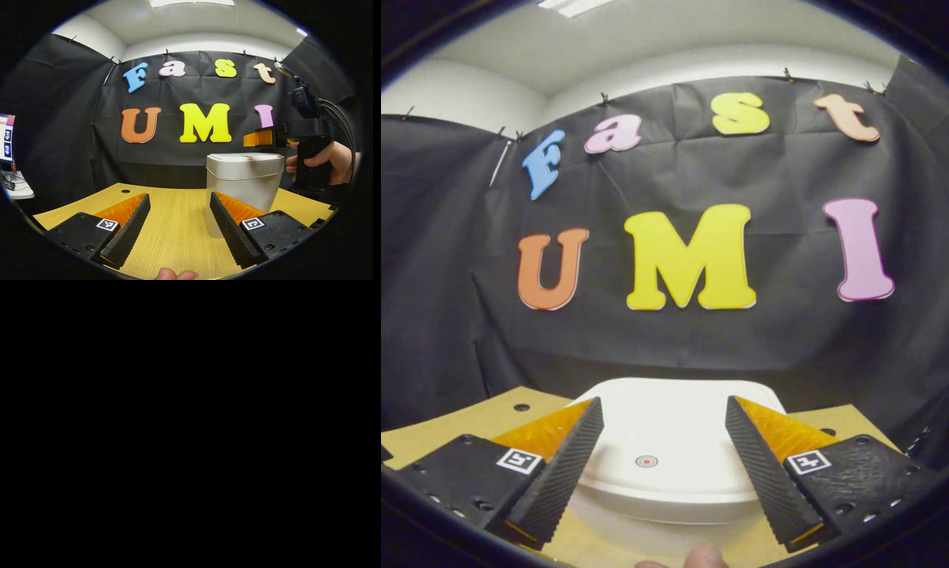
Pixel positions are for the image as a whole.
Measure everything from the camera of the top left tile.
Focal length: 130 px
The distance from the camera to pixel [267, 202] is 227 mm.
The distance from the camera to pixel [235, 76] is 838 mm.
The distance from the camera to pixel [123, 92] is 843 mm.
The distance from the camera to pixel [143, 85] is 851 mm.
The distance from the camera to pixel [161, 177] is 747 mm.
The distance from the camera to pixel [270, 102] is 758 mm.
